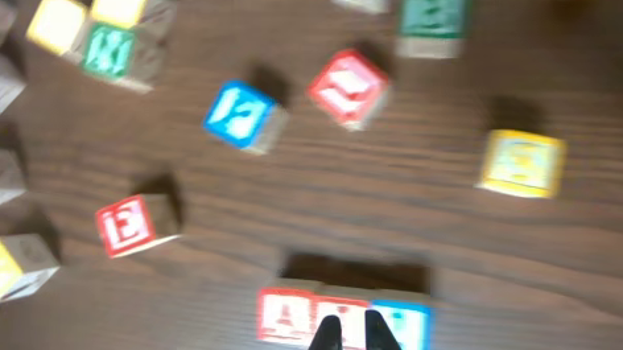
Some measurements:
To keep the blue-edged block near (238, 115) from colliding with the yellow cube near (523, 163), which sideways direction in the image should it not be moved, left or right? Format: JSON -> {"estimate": "right"}
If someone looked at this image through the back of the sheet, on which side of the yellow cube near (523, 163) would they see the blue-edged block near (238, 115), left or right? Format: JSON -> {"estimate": "right"}
